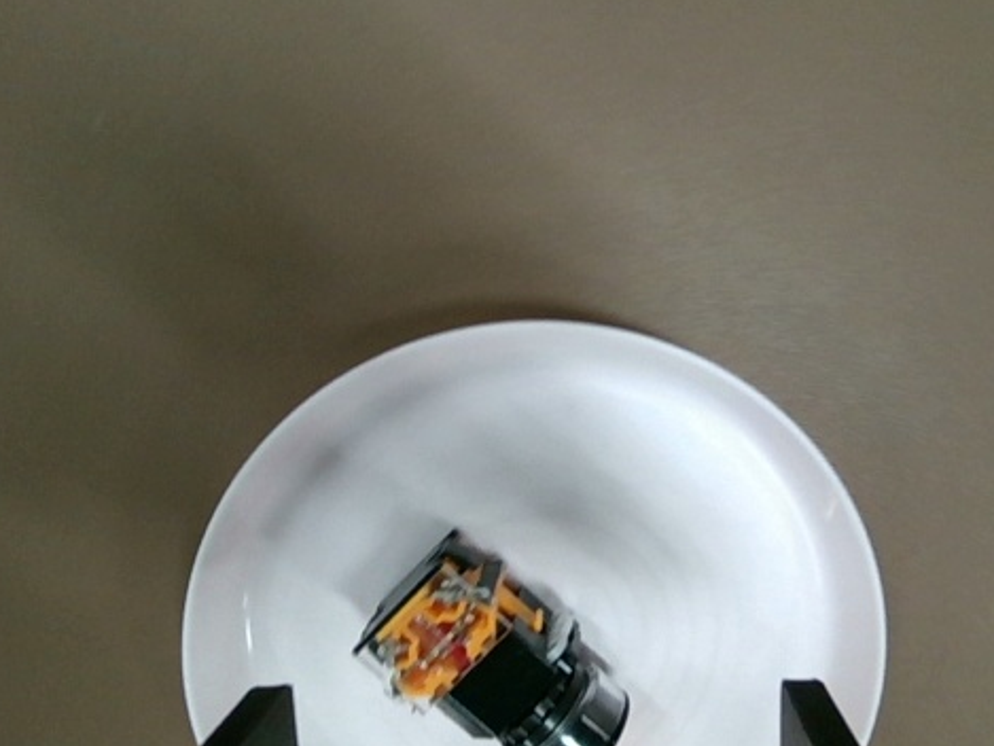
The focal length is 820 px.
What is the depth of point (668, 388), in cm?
21.4
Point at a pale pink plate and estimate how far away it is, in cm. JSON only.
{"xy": [609, 460], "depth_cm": 22.0}
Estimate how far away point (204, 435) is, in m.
0.217
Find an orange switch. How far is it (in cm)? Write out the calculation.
Location: (482, 660)
Edge pixels: (462, 727), (546, 602)
Apparent size = √((546 − 462)² + (727 − 602)²) = 151 px
Physical size ≈ 3.8 cm
Distance = focal length × physical size ÷ apparent size = 820 × 3.8 ÷ 151 = 20.6 cm
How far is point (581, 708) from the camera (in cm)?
20.6
